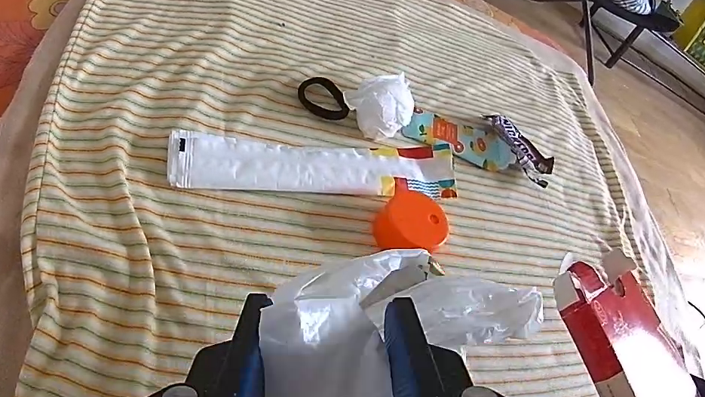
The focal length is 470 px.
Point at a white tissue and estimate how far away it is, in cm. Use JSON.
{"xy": [381, 102], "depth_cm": 32.1}
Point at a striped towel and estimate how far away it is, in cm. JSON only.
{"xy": [142, 272], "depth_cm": 22.7}
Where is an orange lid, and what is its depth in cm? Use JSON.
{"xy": [409, 221], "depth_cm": 28.6}
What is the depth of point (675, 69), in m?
1.967
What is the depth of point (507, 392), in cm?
26.5
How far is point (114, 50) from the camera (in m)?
0.314
